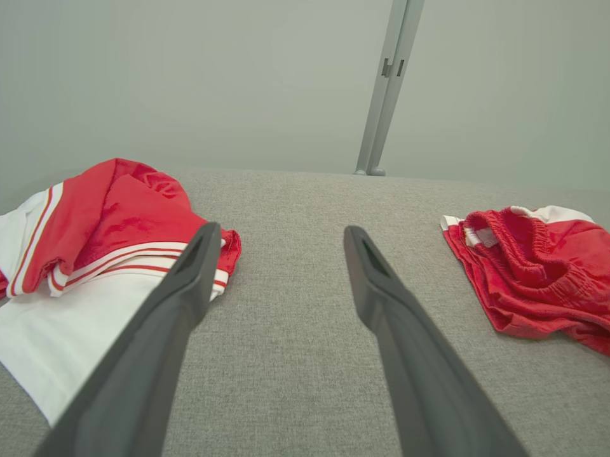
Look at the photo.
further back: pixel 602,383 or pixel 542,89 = pixel 542,89
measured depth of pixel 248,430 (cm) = 17
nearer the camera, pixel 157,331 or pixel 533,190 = pixel 157,331
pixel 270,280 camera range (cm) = 25
